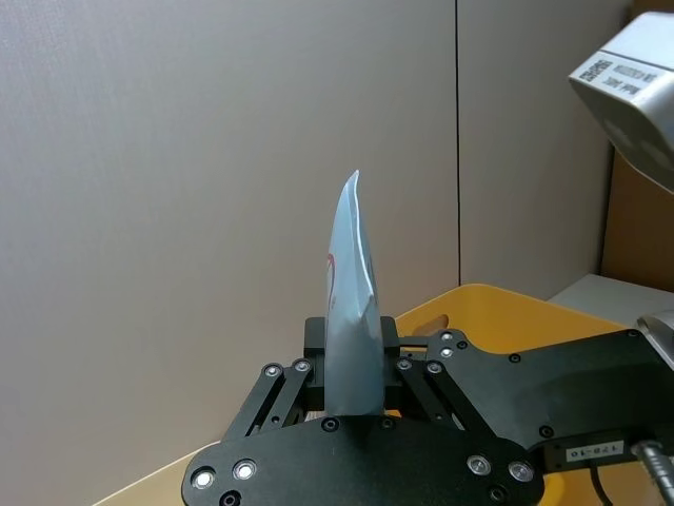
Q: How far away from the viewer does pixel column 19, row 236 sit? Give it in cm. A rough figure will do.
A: 29 centimetres.
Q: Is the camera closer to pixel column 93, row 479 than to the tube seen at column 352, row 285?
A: No.
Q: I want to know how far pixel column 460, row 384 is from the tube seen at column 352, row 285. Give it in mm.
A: 85 millimetres.
